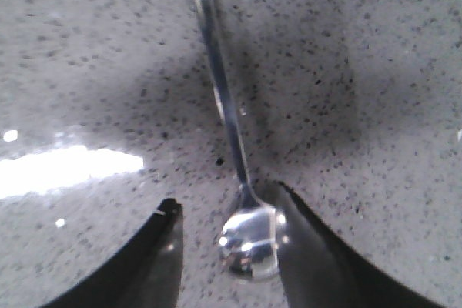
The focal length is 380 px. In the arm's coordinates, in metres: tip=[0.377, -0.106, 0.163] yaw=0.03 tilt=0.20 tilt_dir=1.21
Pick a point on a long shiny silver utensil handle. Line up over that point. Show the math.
Long shiny silver utensil handle: at (229, 108)
Going straight down, the gripper lands at: (223, 170)
Error right in the picture ≈ 0.003 m
Error up in the picture ≈ 0.028 m
Picture right, in the arm's axes = (cos(yaw), sin(yaw)) = (cos(0.03), sin(0.03)) = (1.000, 0.030)
Picture up, in the arm's axes = (-sin(yaw), cos(yaw)) = (-0.030, 1.000)
Move = error right × picture right + error up × picture up = 0.003 × (1.000, 0.030) + 0.028 × (-0.030, 1.000) = (0.002, 0.028) m
Goal = tip + move = (0.377, -0.106) + (0.002, 0.028) = (0.379, -0.078) m
Length of the move = √(0.002² + 0.028²) = 0.028 m
Lined up already (within 0.02 m)? 0.028 ≥ 0.02, so no
